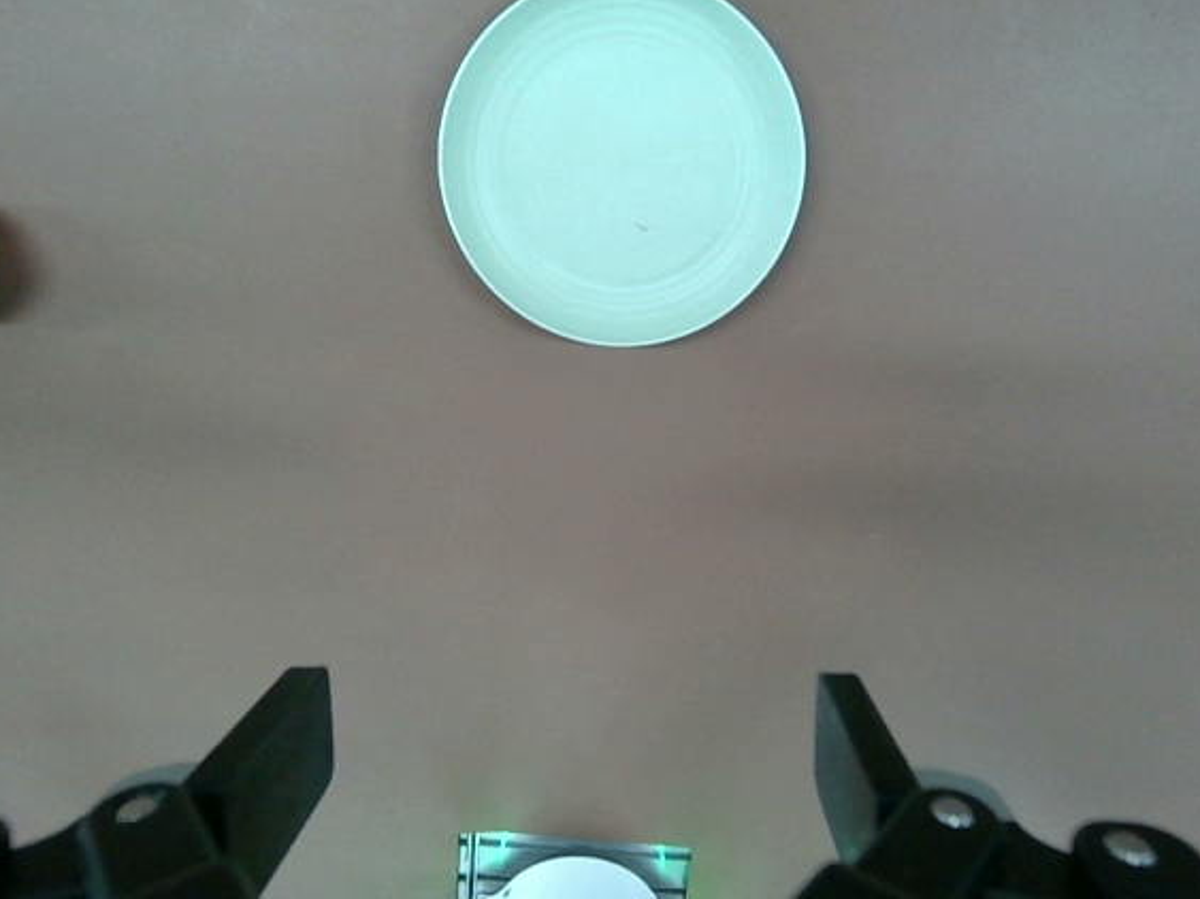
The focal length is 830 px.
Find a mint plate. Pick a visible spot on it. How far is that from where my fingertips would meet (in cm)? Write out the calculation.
Where the fingertips would meet: at (582, 691), depth ≈ 16.4 cm
Mint plate: at (621, 156), depth ≈ 52.4 cm
Forward = object depth - fingertip depth = 52.4 - 16.4 = 36.0 cm
Right of the fingertips ≈ 0.1 cm
Down from the fingertips ≈ -20.9 cm
Distance = √(forward² + right² + down²) = √(36.0² + 0.1² + (-20.9)²) = 41.6 cm
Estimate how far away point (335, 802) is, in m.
0.667
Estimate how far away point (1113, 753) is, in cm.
64.9
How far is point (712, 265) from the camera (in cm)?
54.0
